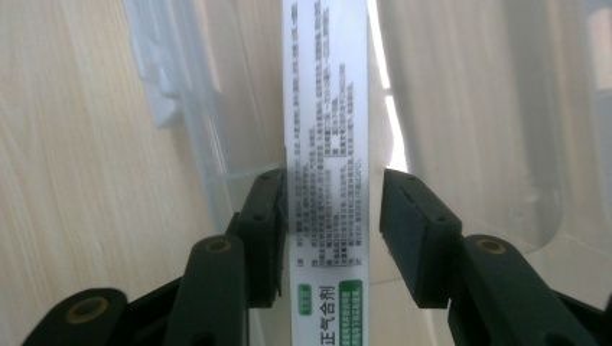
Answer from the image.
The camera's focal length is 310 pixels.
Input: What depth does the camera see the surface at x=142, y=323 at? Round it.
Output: 6 cm
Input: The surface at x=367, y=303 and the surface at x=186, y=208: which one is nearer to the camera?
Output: The surface at x=367, y=303
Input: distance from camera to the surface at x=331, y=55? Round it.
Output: 10 cm
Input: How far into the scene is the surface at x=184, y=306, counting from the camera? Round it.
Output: 5 cm
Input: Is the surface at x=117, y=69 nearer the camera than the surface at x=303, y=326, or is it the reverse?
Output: The surface at x=303, y=326
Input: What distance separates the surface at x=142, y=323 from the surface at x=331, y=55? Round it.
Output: 9 cm
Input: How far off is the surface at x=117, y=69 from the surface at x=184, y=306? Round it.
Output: 19 cm
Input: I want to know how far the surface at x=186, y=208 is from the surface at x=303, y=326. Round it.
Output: 13 cm
